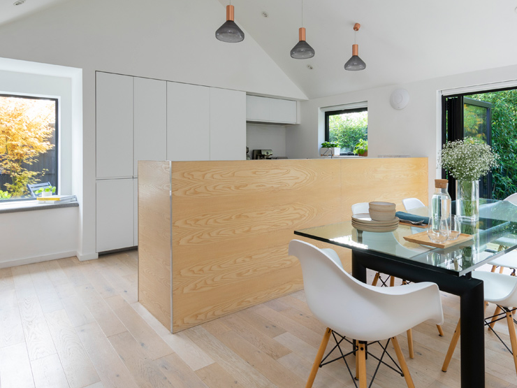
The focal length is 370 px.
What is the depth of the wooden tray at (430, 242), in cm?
188.1
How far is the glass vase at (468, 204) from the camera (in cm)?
238.3
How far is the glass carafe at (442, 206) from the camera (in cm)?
202.1
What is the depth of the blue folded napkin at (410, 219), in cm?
237.9
